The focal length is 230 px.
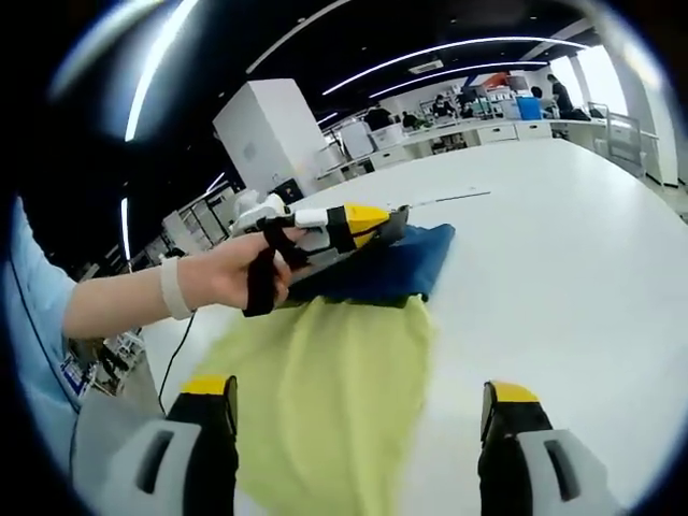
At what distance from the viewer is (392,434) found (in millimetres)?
121

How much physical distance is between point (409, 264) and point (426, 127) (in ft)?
17.19

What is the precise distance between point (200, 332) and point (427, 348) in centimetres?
45.5

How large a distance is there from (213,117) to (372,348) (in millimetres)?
4040

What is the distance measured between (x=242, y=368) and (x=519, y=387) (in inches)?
10.97

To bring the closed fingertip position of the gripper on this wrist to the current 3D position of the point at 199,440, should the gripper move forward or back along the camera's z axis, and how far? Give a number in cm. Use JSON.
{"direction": "back", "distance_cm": 8.0}

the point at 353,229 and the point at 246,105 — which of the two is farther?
the point at 246,105

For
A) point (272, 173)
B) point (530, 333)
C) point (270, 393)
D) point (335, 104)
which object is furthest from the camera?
point (335, 104)

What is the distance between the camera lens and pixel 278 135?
2.29m

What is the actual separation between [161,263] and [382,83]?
21.081ft

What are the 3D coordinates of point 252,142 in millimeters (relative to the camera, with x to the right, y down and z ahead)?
(-1371, -1758, 2387)

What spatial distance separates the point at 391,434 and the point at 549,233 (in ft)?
0.88

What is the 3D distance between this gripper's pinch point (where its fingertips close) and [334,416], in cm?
6.2

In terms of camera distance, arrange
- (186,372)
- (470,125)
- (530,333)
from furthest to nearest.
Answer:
(470,125) → (186,372) → (530,333)

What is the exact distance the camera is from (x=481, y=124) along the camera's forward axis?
1.64m

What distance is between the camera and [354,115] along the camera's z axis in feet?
16.09

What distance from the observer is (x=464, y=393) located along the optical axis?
12.5 centimetres

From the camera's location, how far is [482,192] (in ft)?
1.17

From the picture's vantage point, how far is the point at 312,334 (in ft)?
0.78

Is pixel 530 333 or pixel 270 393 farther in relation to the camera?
pixel 270 393

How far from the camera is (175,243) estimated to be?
14.325 feet

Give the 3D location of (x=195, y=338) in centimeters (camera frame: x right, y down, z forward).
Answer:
(-34.3, 13.3, 38.3)

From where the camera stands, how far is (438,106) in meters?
4.12

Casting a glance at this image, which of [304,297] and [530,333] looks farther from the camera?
[304,297]

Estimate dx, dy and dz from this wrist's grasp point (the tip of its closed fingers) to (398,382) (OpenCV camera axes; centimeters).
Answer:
(1.9, 2.2, 2.3)

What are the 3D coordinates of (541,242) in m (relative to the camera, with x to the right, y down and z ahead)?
(0.210, -0.038, 0.194)

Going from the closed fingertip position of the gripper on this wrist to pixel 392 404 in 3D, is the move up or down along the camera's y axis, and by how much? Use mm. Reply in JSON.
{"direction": "down", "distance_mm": 33}
